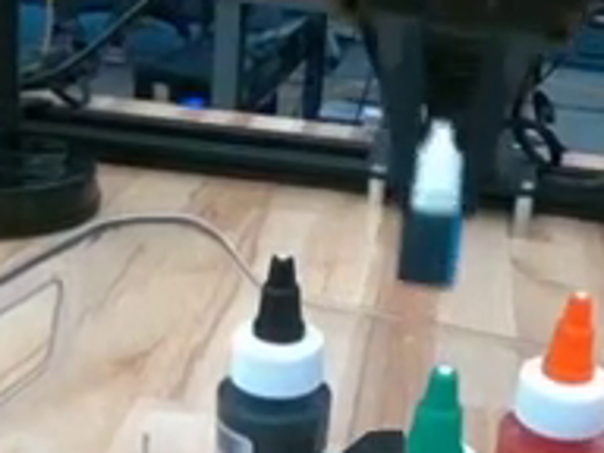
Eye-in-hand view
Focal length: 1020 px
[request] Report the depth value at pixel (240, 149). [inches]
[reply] 31.0 in
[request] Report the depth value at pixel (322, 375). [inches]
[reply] 12.2 in
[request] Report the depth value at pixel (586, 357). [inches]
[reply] 11.4 in
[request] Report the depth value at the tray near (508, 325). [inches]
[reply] 22.4 in
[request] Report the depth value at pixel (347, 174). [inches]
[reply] 30.2 in
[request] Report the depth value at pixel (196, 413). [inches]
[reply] 17.9 in
